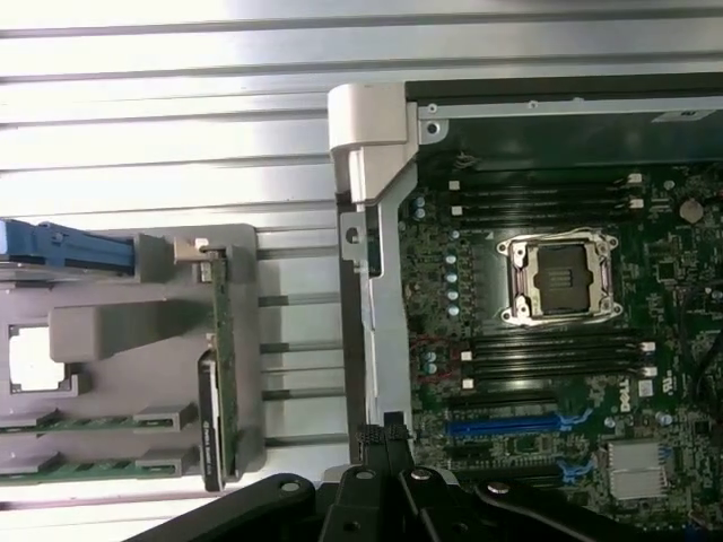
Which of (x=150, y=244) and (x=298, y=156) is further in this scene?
(x=298, y=156)

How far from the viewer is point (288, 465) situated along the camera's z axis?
375mm

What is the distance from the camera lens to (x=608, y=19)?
38.7 centimetres

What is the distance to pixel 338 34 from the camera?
0.385 metres

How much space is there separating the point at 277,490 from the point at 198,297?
0.297 m

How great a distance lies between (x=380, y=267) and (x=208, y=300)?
198 mm

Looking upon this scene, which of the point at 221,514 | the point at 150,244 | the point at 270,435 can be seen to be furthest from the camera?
the point at 270,435

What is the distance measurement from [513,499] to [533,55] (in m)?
0.395

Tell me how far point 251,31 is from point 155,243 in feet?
0.662

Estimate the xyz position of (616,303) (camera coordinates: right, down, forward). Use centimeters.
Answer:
(21.2, 2.2, 36.6)

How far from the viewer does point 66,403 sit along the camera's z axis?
1.191ft

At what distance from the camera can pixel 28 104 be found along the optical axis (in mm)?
378

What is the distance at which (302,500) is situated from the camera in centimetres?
9.6

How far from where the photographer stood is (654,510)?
14.35 inches

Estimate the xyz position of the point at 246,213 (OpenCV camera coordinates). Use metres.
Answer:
(-0.097, -0.053, 0.380)

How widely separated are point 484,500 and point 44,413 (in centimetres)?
38.9

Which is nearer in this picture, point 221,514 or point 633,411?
point 221,514

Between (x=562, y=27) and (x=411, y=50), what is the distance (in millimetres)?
134

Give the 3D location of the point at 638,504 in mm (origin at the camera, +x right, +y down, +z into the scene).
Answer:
(231, 189, 364)

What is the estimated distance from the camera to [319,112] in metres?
0.383

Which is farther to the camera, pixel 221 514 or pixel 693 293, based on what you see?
pixel 693 293

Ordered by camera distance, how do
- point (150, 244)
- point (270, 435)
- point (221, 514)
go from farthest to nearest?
point (270, 435) > point (150, 244) > point (221, 514)

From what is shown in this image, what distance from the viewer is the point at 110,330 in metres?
0.243
